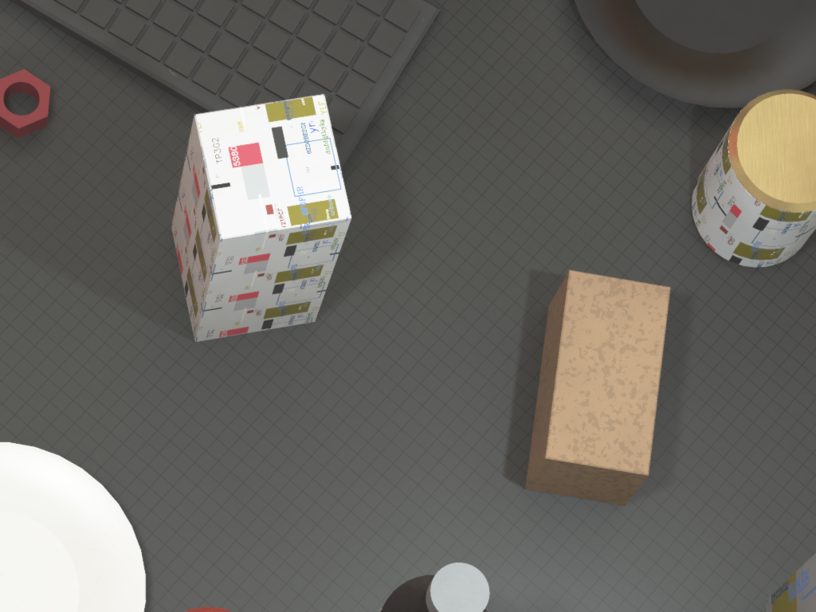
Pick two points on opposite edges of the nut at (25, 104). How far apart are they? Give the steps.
Actual span: about 3.8 cm
Endpoints: (25, 69), (25, 135)
Span in pixels = 135 - 69 = 66 px
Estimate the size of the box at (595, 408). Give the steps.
Actual span: about 13.0 cm
Endpoints: (584, 498), (613, 277)
Span in pixels = sqrt((613 - 584)^2 + (498 - 277)^2) = 223 px
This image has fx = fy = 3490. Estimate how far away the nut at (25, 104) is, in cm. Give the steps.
Depth = focal length * actual span / span in pixels = 3490 * 3.8 / 66 = 200.9 cm
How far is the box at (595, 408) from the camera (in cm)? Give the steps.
Depth = focal length * actual span / span in pixels = 3490 * 13.0 / 223 = 203.5 cm
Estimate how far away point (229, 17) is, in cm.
206.0
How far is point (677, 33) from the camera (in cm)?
210.5
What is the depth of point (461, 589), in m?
1.751
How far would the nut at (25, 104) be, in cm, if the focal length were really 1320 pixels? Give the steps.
Depth = focal length * actual span / span in pixels = 1320 * 3.8 / 66 = 76.0 cm
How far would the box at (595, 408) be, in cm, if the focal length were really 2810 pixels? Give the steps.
Depth = focal length * actual span / span in pixels = 2810 * 13.0 / 223 = 163.8 cm
